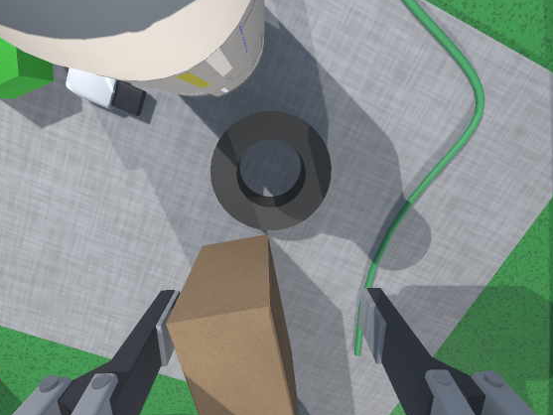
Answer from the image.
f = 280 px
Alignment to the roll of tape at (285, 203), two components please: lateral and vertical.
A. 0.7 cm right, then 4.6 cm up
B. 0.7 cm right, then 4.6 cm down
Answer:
A.
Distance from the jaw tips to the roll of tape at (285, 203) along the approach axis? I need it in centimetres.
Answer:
1.7 cm
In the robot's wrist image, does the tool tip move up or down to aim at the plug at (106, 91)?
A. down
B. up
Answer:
B.
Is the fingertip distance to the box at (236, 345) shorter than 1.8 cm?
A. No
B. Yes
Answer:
A.
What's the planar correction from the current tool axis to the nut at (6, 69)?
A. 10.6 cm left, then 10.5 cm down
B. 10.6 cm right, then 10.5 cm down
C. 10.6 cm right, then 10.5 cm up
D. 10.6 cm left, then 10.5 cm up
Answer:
D.
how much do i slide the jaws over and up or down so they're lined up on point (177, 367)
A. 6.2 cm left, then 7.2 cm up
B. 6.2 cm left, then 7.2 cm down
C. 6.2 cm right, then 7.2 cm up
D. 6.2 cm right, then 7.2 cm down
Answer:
B.
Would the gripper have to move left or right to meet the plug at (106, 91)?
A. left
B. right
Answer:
A.
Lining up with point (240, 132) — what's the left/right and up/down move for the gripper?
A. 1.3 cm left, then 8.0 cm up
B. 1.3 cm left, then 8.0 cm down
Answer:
A.
